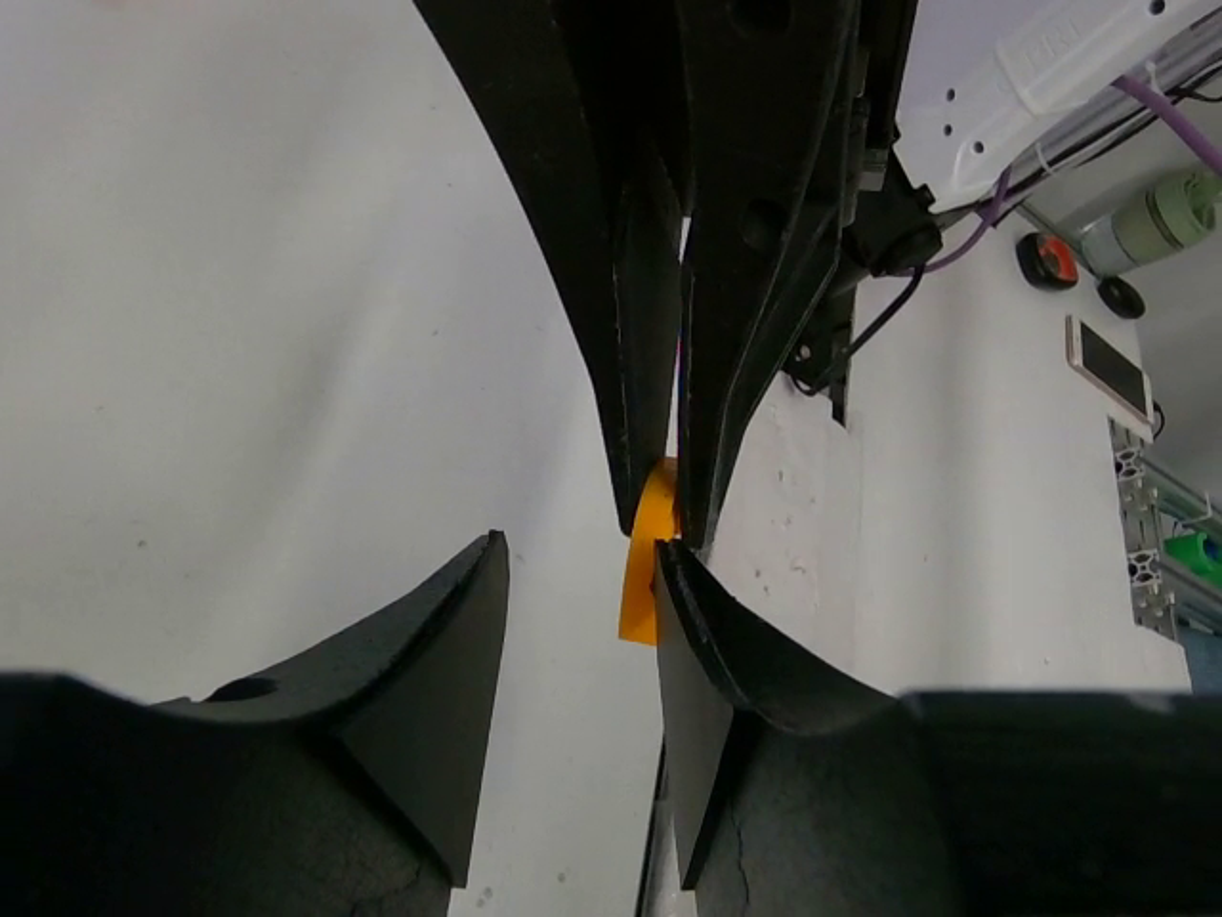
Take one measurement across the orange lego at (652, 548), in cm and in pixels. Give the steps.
Physical size: about 3.9 cm
Edge pixels: (635, 641), (669, 457)
Size in the image = sqrt((669 - 635)^2 + (641 - 457)^2) = 187 px
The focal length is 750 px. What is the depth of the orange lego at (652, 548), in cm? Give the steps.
Distance = focal length * physical size / size in the image = 750 * 3.9 / 187 = 15.6 cm
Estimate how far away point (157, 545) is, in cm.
32.2
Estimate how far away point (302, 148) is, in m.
0.42
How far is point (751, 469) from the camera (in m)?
0.51
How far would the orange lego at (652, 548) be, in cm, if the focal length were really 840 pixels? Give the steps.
Distance = focal length * physical size / size in the image = 840 * 3.9 / 187 = 17.5 cm
